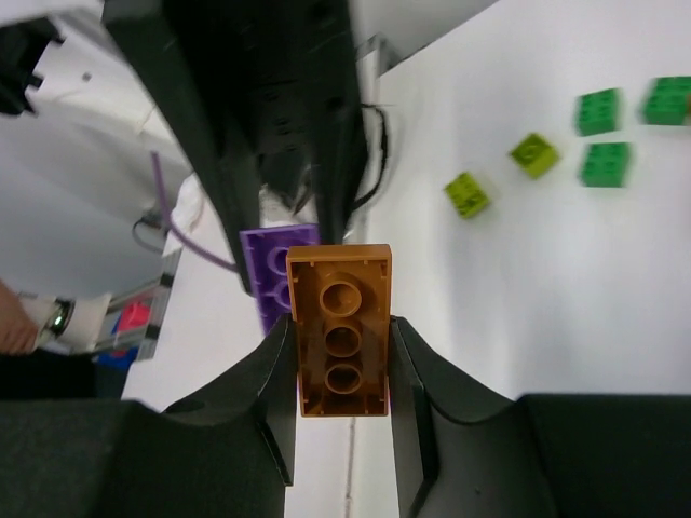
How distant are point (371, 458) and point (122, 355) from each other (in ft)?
2.540

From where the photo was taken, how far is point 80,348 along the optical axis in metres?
1.000

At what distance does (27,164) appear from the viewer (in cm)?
110.3

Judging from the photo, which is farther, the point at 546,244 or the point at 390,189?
the point at 390,189

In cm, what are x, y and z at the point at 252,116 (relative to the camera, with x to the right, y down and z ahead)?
(-4.7, -6.9, 19.8)

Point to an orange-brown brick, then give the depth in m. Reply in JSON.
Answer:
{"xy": [343, 329], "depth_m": 0.136}

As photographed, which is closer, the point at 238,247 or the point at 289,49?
the point at 289,49

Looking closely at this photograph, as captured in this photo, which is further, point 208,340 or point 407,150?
point 208,340

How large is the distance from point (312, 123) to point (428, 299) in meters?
0.299

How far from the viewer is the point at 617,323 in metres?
0.310

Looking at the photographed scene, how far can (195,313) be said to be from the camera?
2.466 ft

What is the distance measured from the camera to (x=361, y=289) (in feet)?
0.425

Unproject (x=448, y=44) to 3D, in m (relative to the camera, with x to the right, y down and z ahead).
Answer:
(0.127, -0.293, 0.564)

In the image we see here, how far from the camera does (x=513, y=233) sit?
396 mm

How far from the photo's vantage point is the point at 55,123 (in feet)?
3.275

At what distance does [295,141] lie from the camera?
21.8 cm

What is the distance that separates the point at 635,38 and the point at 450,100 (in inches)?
7.64

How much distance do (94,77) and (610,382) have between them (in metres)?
0.496
